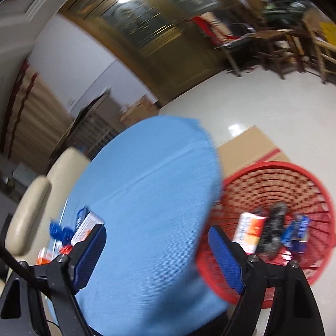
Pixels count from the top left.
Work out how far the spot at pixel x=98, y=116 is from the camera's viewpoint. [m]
Roughly 2.000 metres.

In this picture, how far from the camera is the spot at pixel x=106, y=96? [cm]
Close to 231.1 centimetres.

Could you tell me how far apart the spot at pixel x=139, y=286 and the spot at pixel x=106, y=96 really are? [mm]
They're about 2705 millimetres apart.

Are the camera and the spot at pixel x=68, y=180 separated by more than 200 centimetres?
no

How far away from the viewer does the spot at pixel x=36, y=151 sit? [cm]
296.3 centimetres, roughly.

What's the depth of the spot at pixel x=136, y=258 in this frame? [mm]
240 millimetres or so.

